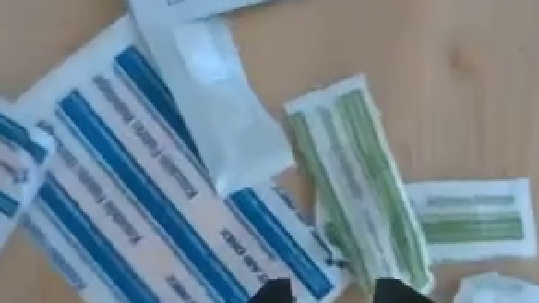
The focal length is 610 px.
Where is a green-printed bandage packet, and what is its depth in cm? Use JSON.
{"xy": [338, 137], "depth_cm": 15.8}
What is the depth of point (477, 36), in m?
0.166
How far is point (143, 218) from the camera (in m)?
0.150
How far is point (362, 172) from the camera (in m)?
0.159
